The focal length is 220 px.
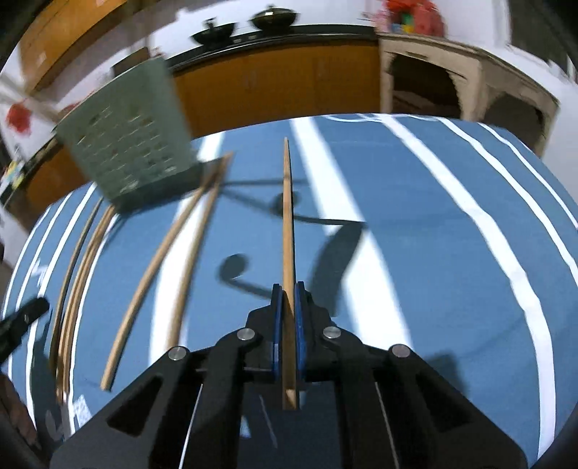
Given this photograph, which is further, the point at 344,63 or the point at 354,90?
the point at 354,90

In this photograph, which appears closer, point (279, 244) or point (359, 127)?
point (279, 244)

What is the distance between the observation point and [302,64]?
0.991 meters

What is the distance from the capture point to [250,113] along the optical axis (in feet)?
3.963

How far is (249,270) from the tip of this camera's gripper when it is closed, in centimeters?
3.6

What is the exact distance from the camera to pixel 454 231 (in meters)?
0.146

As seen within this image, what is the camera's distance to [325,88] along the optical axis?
111.3 cm

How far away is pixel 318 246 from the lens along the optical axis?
0.154 meters

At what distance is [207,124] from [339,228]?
1374 millimetres

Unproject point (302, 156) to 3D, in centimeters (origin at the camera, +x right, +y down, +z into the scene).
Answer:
(1.5, -8.6, 23.4)

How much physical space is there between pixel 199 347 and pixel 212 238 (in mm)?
87

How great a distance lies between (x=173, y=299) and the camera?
0.139 m

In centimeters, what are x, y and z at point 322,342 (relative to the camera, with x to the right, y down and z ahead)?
(1.2, 3.8, 7.1)

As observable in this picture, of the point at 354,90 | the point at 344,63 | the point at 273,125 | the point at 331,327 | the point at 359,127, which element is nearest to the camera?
the point at 331,327

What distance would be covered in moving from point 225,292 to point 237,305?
0.013 metres

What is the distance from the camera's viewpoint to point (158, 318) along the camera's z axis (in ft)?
0.427

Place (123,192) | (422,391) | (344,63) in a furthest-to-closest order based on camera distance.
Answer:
1. (344,63)
2. (123,192)
3. (422,391)

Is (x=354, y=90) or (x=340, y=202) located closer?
(x=340, y=202)

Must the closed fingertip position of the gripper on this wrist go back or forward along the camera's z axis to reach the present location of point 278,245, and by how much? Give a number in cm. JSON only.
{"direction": "forward", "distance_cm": 3.0}

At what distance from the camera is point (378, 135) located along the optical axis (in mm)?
254

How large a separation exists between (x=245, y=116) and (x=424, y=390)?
4.717 feet

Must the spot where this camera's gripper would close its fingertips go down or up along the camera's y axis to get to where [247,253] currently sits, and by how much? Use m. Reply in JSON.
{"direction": "up", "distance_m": 0.022}

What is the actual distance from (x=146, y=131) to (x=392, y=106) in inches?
52.21

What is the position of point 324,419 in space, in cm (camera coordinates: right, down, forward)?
(1.8, 9.5, 8.3)

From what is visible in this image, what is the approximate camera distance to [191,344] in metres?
0.117

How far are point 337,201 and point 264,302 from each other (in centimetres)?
10.1

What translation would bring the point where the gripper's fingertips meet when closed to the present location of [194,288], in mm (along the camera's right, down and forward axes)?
(-67, 1, 15)
